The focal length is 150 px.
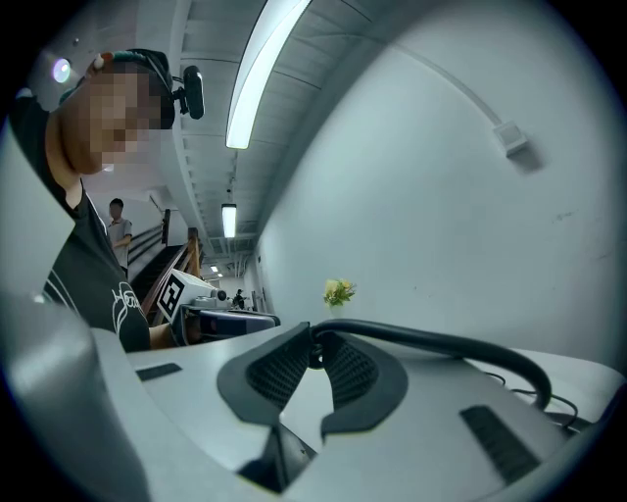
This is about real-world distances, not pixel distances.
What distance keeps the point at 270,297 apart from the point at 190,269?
4.982 feet

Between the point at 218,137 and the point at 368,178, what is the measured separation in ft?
5.234

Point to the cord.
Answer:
[441, 343]

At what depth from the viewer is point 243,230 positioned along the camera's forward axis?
3296 mm

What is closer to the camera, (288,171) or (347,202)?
(347,202)

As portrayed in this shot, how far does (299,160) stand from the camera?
1.337 meters

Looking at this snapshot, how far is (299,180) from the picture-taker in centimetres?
136.4

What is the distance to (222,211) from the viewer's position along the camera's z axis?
6.370 feet

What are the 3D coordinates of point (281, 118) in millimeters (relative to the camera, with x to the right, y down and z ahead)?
(-329, -1332, 1179)

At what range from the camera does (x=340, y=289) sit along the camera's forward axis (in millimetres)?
608

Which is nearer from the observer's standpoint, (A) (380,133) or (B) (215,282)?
(A) (380,133)

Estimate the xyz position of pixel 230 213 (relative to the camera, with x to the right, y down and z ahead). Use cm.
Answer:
(-127.1, -56.6, 204.1)

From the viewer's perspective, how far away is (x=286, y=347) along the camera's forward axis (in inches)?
3.00

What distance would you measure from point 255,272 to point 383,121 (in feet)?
12.635

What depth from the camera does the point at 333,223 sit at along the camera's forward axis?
982mm

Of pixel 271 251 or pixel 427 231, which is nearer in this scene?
pixel 427 231

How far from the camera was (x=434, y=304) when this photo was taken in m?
0.468

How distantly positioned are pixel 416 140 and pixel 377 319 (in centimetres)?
86.3
